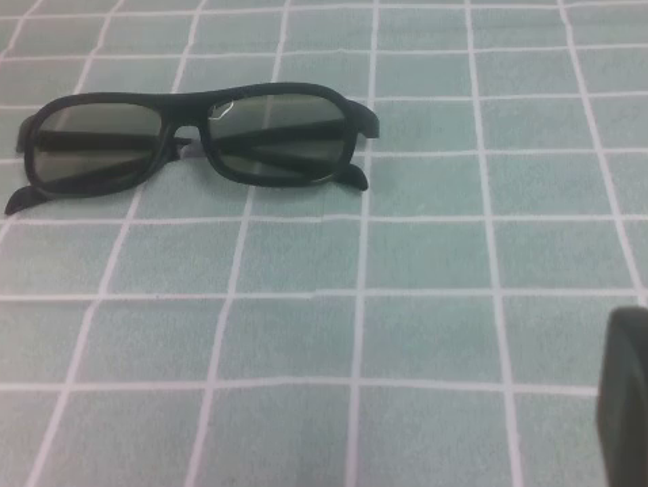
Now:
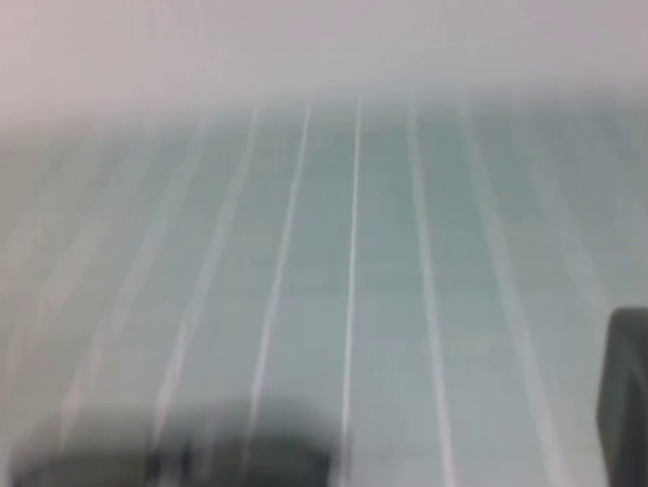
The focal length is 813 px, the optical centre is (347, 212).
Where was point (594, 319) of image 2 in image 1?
[642, 51]
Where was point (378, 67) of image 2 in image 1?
out of view
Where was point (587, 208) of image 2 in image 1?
out of view
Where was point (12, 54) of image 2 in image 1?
out of view
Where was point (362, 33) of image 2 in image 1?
out of view
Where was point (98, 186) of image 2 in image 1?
out of view
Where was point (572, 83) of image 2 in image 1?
out of view
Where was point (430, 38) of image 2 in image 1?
out of view
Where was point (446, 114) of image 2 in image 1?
out of view
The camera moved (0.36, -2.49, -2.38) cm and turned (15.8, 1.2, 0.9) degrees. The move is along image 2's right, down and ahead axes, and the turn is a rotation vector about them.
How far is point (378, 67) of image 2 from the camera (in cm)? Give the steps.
In image 1: out of view, so can't triangulate
Depth ≈ 74.6 cm
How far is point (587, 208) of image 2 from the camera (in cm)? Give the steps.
In image 1: out of view, so can't triangulate
Depth ≈ 53.5 cm
